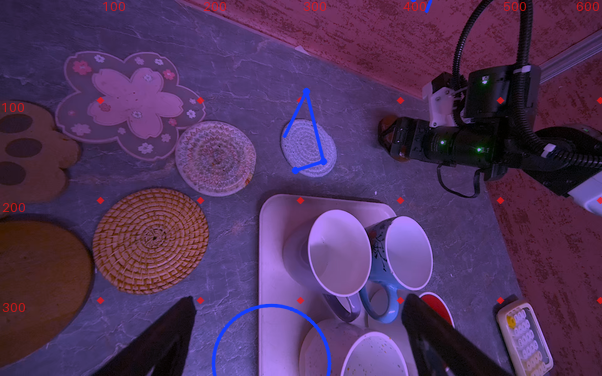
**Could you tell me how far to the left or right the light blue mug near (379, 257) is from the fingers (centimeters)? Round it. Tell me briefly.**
10 centimetres right.

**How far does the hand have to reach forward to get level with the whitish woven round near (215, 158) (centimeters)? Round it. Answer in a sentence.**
It's 22 centimetres.

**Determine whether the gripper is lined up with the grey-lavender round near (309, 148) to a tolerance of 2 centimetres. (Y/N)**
N

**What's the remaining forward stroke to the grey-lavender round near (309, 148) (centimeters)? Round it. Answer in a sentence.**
The grey-lavender round near (309, 148) is 30 centimetres ahead.

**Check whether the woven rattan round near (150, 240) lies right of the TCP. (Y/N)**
N

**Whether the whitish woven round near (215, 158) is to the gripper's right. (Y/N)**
N

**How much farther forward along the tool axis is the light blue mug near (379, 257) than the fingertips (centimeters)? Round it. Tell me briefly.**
Approximately 12 centimetres.

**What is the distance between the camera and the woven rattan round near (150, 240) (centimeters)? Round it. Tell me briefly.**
24 centimetres from the camera.

